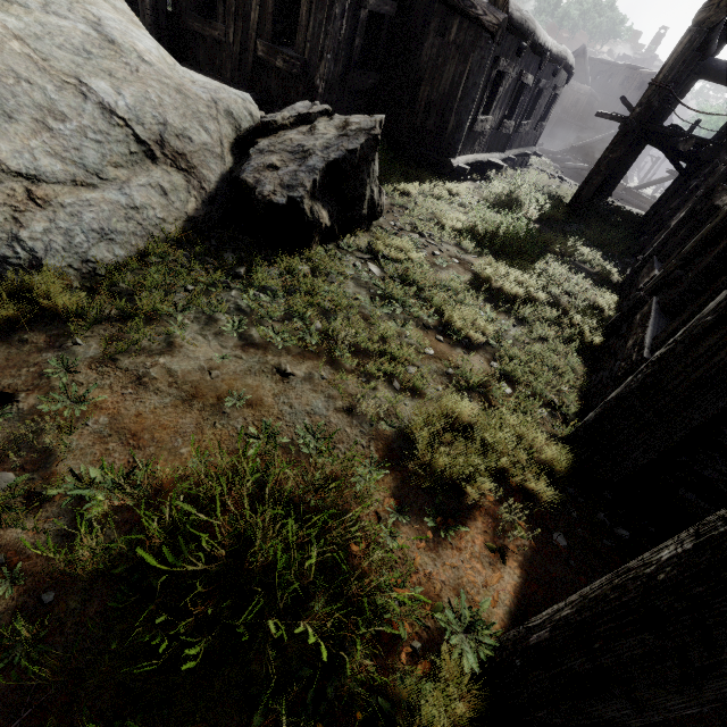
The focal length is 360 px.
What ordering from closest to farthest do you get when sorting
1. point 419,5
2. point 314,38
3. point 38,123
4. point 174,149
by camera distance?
point 38,123, point 174,149, point 314,38, point 419,5

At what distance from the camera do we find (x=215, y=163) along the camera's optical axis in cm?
457

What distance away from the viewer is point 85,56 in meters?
3.71

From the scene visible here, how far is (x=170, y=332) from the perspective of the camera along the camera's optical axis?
10.0 ft

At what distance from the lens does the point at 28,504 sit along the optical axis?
1.86 meters

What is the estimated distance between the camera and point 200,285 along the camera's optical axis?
363 centimetres

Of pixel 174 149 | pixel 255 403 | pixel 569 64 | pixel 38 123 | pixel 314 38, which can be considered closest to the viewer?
pixel 255 403

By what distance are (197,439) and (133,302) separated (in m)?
1.59

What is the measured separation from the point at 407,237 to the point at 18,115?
15.3 ft

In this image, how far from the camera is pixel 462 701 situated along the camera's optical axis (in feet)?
5.75

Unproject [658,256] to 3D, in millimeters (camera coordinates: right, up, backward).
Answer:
(4676, 1703, -5766)

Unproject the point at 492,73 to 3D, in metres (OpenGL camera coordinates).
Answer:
(2.92, 6.58, -8.24)

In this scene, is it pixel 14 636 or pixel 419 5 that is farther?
pixel 419 5

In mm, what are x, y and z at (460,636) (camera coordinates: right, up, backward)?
(523, -1472, -1958)

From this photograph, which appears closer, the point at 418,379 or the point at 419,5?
the point at 418,379

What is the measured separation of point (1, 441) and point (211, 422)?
1094mm

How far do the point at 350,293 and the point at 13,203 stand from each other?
294cm

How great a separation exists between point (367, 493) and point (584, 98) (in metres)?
57.7

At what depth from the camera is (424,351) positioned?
383 cm

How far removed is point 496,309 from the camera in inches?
198

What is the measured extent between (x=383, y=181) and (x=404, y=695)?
8.43m

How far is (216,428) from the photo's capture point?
254 cm

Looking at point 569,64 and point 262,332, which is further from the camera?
point 569,64
